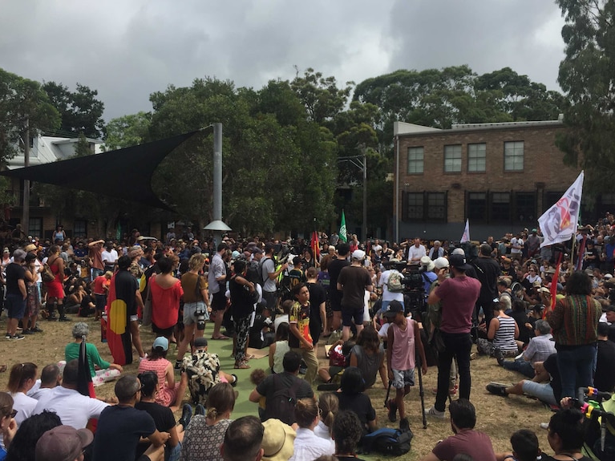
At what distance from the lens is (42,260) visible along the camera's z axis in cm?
1380

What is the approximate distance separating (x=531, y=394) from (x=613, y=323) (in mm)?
1656

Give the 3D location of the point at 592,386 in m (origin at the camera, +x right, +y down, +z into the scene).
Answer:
(2.87, 1.57, 5.67)

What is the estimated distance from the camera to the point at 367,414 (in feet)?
16.6

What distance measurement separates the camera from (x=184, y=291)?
7818 millimetres

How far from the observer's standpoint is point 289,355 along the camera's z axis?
5042 mm

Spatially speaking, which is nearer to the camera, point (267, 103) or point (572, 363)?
point (572, 363)

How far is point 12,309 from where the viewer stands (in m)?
9.63

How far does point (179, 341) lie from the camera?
8.88 m

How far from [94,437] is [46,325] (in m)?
8.14

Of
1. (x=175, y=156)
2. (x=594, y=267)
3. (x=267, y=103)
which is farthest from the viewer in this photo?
(x=267, y=103)

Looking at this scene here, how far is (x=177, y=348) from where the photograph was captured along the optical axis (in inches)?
351

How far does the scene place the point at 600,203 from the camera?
91.2 feet

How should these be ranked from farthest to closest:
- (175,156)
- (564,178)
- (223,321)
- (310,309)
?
(564,178) → (175,156) → (223,321) → (310,309)

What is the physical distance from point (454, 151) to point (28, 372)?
1205 inches

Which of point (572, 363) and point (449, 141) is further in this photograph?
point (449, 141)

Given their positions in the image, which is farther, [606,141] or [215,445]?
[606,141]

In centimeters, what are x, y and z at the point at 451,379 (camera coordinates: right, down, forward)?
(175, 181, 683)

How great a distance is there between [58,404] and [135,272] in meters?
5.65

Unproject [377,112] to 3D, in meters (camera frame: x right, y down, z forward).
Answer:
(5.61, -9.48, 45.24)

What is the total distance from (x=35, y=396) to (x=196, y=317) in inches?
118

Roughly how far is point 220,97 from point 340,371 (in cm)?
2066

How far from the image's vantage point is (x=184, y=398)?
665cm
